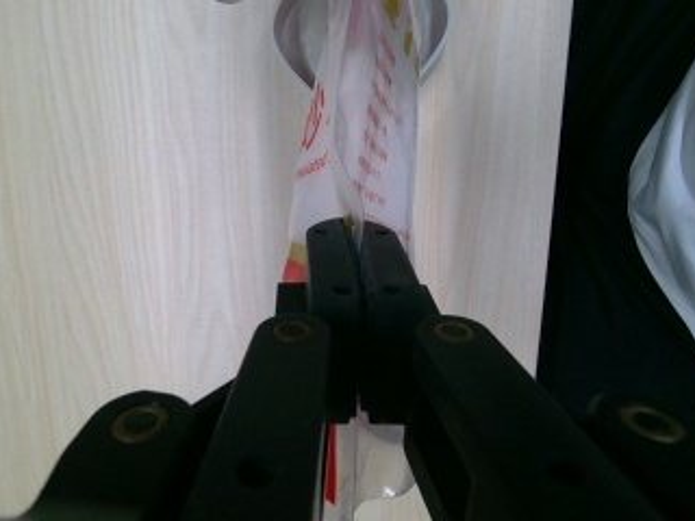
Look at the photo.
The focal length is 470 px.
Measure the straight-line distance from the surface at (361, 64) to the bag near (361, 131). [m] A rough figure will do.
0.02 metres
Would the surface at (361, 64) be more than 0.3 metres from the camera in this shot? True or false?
False
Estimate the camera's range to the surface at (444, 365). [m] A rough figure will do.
0.07 metres
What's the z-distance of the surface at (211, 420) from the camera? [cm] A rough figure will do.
7 centimetres
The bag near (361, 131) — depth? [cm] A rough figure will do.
14 centimetres
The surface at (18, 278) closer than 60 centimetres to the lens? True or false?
True
